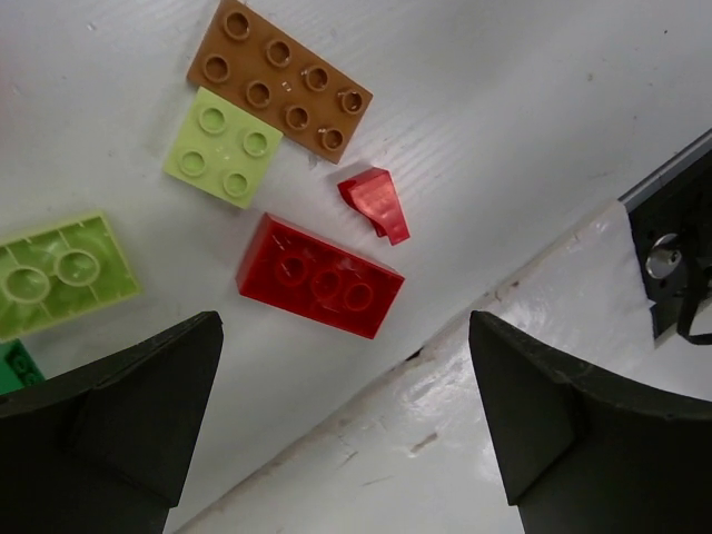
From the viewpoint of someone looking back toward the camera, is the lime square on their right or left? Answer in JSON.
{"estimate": "right"}
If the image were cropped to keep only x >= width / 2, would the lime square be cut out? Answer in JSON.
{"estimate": "yes"}
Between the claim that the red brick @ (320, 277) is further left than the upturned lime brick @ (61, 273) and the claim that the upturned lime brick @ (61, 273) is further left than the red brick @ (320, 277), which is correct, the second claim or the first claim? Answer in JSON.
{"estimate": "the second claim"}
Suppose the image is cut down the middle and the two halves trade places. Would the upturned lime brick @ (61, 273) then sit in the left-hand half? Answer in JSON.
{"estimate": "no"}
